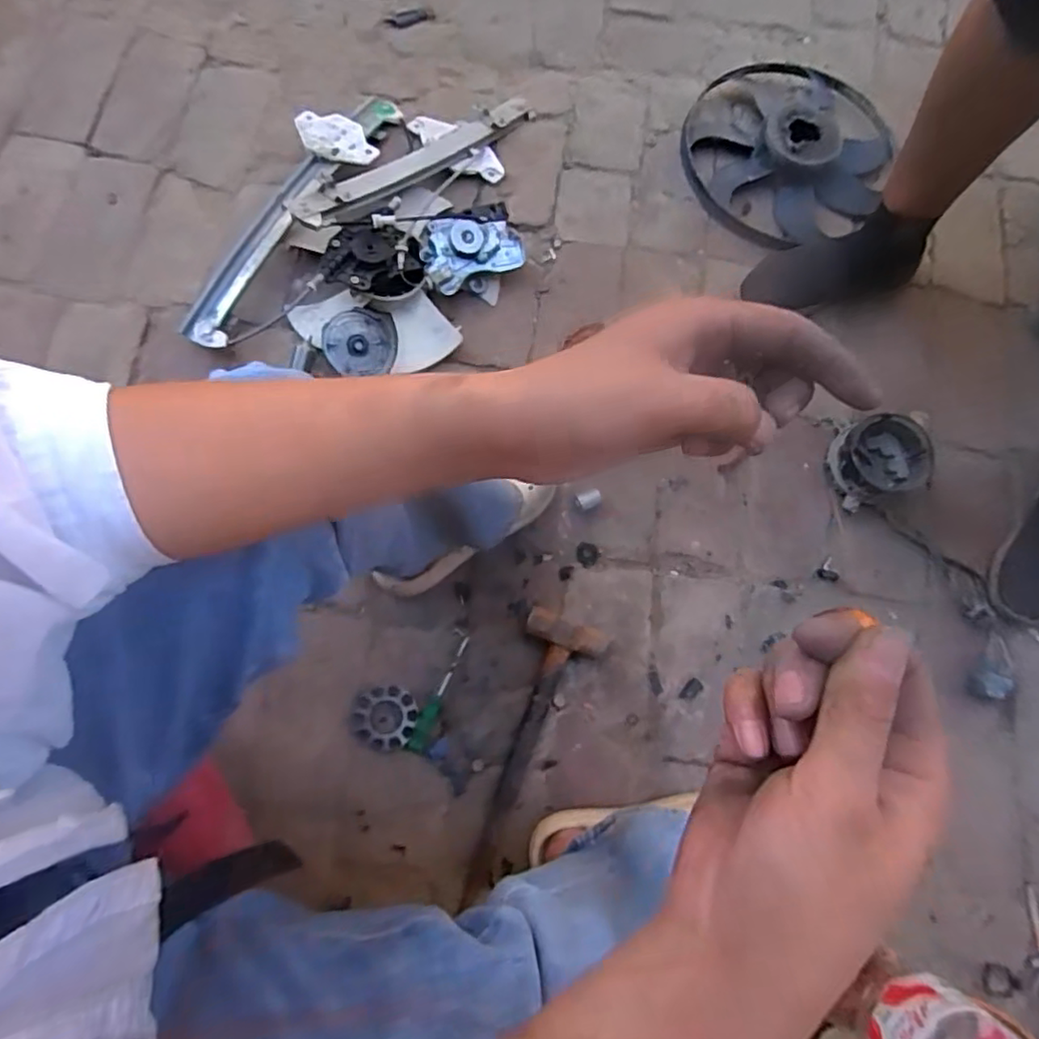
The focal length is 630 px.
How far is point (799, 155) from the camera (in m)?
0.932
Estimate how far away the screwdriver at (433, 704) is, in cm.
76.8
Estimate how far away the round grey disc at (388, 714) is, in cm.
76.3
